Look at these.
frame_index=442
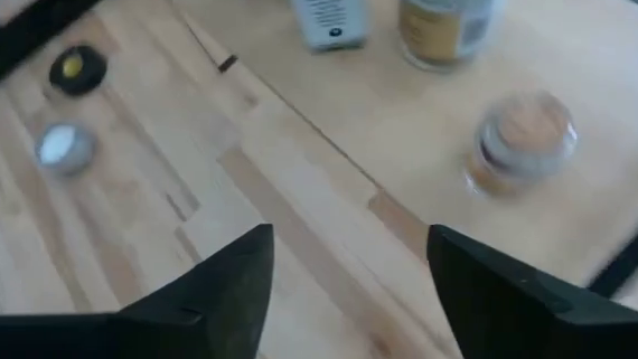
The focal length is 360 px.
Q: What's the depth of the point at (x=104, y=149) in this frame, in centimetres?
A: 46.0
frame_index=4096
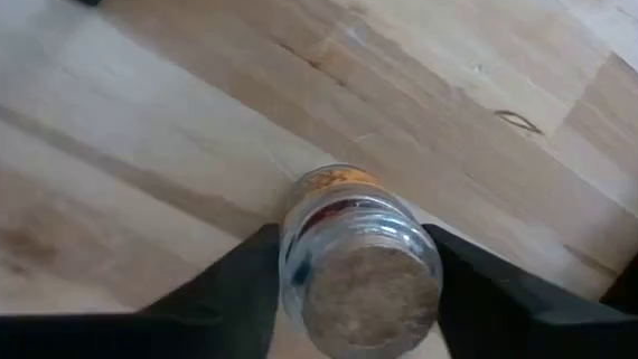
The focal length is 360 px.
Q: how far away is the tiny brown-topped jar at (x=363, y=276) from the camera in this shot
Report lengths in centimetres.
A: 7.8
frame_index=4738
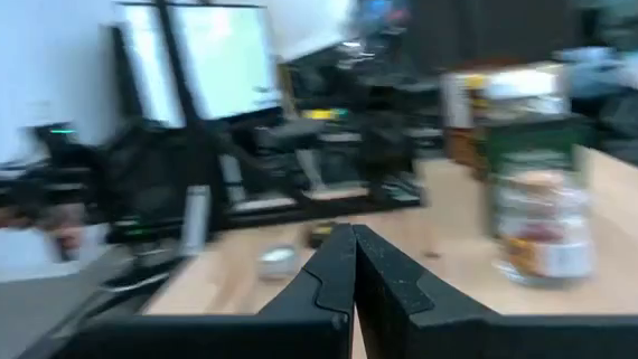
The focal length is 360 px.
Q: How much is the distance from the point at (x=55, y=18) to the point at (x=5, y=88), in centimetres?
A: 58.9
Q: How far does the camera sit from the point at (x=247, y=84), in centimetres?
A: 319.5
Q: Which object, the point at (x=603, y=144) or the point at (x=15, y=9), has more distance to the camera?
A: point at (x=603, y=144)
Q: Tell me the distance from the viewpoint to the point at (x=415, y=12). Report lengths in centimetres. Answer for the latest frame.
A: 140.2
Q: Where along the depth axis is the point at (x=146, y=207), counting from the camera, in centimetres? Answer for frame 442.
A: 41.9
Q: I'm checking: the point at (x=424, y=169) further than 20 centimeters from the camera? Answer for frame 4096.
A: No.
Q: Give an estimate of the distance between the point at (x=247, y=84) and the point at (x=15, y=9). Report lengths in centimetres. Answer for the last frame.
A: 163.2
